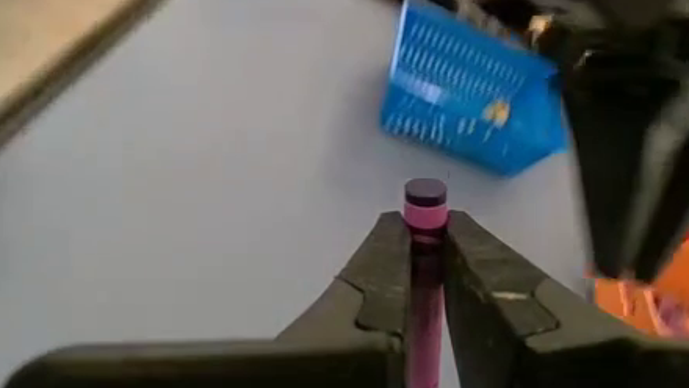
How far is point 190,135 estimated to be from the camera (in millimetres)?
345

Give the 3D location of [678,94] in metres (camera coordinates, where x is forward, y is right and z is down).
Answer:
(0.163, 0.112, -0.033)

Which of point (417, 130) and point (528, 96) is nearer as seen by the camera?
point (417, 130)

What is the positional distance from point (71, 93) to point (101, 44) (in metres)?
0.05

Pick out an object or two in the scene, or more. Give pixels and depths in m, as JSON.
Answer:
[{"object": "purple crayon", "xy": [422, 277], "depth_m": 0.102}]

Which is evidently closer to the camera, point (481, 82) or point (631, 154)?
point (631, 154)

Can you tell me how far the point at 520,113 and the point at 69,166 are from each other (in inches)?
14.25

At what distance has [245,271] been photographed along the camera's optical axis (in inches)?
11.92

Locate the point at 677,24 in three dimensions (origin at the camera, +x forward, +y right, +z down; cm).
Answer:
(15.3, 10.6, -5.4)

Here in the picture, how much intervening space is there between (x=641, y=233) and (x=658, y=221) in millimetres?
21

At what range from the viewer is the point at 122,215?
0.30 m

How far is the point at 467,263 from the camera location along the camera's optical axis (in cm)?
8.2

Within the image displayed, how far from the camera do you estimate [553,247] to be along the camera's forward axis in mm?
407

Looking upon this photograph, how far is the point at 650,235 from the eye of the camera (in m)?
0.20

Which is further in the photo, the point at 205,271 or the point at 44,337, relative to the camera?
the point at 205,271

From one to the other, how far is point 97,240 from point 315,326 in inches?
10.00

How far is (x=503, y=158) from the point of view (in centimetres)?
40.9

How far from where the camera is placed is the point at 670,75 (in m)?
0.16
